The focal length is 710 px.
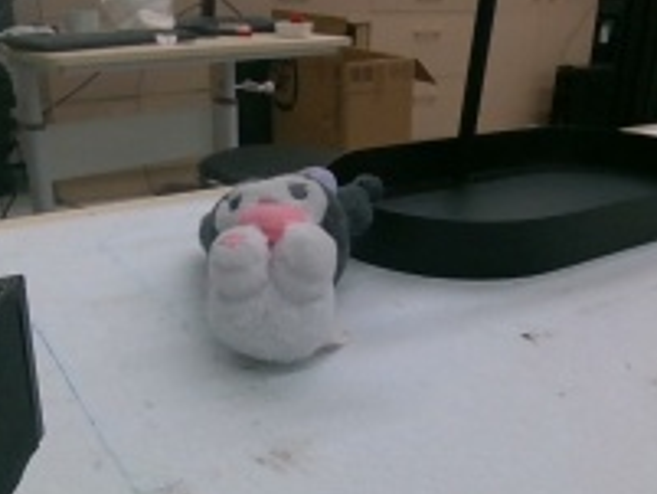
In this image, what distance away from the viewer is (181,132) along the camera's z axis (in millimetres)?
2034

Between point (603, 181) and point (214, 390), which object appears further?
point (603, 181)

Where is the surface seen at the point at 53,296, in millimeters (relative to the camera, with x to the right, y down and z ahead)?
(-125, 22, 318)

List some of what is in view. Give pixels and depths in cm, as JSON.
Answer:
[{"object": "toy", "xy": [272, 276], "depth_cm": 24.7}]

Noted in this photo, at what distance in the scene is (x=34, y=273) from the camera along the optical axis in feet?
1.129

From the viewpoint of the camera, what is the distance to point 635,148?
0.543 m

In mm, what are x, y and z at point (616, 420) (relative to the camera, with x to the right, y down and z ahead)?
(96, 58, 238)

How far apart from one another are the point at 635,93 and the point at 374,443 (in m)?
1.858

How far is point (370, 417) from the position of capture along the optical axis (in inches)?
9.29

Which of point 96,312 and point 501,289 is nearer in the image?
point 96,312

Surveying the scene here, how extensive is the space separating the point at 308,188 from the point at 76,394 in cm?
12.4

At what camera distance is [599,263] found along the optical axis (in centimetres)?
37.4

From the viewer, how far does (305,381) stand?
255 millimetres

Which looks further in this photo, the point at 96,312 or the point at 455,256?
the point at 455,256

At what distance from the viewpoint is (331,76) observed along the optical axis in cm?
228.0

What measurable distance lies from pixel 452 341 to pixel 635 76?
1.775 meters

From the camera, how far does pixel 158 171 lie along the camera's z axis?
7.582 feet

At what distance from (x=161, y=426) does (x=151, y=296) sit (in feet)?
0.339
